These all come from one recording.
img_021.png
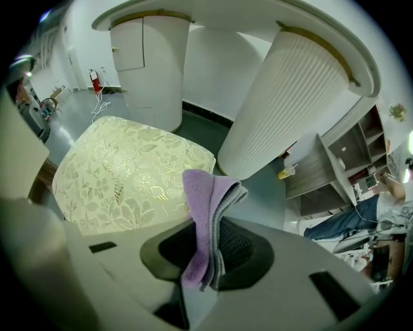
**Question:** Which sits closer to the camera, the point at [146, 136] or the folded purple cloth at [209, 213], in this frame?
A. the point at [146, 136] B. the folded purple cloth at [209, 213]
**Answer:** B

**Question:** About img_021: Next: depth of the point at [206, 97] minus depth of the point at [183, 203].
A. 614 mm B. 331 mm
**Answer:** A

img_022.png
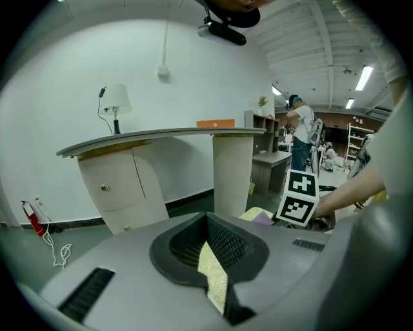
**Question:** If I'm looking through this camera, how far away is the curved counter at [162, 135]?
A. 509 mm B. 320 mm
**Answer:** B

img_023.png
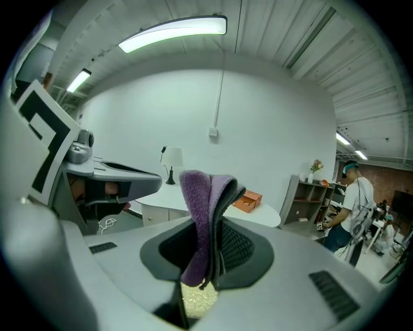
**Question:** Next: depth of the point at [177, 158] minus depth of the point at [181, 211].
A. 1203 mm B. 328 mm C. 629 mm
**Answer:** B

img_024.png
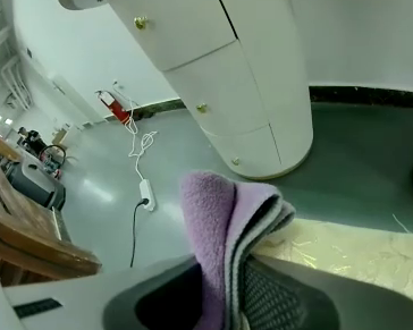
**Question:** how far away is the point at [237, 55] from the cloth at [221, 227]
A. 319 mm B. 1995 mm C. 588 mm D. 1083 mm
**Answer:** A

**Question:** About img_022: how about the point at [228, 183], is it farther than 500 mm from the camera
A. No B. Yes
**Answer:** B

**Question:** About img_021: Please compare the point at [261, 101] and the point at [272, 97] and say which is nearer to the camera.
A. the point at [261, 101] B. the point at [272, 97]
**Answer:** B

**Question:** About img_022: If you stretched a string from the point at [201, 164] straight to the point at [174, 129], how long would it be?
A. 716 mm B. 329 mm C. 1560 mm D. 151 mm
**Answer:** A

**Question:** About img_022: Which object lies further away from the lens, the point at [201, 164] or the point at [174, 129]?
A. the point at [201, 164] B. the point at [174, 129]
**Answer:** A

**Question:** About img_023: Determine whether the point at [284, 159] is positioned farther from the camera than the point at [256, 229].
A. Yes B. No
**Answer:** A

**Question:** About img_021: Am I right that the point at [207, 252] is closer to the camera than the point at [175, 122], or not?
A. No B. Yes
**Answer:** B

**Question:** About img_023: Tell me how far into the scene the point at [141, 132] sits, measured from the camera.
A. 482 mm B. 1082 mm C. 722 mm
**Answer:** B

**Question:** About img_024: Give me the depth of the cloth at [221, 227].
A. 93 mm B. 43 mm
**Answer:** A

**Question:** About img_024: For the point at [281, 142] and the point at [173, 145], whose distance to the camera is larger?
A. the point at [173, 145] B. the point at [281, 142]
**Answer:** A

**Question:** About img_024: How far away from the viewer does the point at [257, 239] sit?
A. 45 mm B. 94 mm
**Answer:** B

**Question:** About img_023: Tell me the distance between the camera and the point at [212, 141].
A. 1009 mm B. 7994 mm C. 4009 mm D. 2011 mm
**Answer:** A

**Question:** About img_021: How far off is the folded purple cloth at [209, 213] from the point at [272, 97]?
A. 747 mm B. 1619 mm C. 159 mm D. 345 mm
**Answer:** D

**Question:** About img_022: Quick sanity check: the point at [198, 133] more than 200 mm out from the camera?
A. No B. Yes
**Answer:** B

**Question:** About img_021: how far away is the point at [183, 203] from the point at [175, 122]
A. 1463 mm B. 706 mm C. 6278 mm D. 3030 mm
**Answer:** B

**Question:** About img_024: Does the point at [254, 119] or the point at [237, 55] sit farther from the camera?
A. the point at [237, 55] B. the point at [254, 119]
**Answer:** B

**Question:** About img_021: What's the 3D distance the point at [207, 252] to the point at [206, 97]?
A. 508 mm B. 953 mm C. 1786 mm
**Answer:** B

